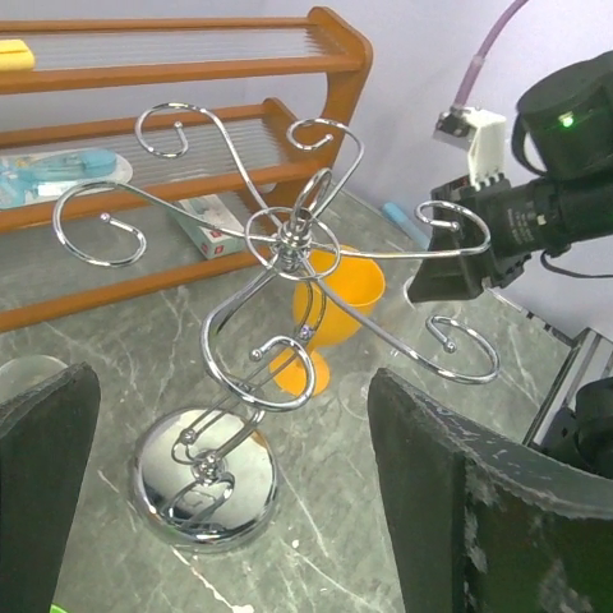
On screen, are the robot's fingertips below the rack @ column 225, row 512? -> no
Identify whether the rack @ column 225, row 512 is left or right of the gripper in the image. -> left
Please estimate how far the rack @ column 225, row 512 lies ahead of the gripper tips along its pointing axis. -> 9.4 centimetres
